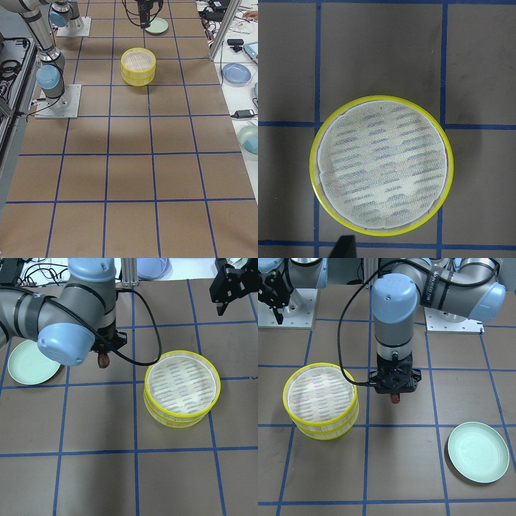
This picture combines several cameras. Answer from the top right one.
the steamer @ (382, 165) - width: 226 millimetres
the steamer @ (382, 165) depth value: 470 millimetres
